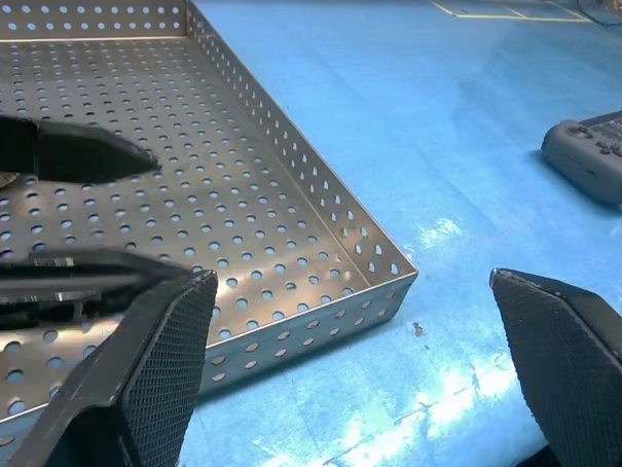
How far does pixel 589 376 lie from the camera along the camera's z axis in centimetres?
6.8

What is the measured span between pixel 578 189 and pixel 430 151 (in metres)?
0.148

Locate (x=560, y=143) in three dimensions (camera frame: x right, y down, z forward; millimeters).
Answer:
(249, -90, 405)

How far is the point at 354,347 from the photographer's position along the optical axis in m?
0.228

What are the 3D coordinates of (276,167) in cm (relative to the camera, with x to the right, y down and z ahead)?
(-2.8, -5.3, 32.5)

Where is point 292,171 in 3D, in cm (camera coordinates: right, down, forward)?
(-1.4, -4.8, 31.6)

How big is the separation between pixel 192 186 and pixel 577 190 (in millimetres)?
356

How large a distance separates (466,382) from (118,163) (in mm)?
216

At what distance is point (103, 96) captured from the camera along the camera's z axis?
353 mm

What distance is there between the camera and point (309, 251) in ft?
0.874

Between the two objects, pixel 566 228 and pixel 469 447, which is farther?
pixel 566 228

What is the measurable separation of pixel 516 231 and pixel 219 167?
0.243 metres

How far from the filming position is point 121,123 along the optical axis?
0.330 m

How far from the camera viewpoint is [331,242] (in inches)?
10.88

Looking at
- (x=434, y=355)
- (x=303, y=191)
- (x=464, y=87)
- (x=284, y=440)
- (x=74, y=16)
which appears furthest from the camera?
(x=464, y=87)

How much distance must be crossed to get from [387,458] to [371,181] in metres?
0.215

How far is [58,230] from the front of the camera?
239mm

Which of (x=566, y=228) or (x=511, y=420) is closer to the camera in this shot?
(x=511, y=420)

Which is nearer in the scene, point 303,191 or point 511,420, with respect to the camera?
point 511,420

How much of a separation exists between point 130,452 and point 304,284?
0.617 ft

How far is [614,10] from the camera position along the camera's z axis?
1099 millimetres

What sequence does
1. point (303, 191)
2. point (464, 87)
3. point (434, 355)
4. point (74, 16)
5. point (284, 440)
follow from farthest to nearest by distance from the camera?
point (464, 87) > point (74, 16) > point (303, 191) > point (434, 355) > point (284, 440)

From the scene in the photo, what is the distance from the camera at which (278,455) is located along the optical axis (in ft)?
0.596
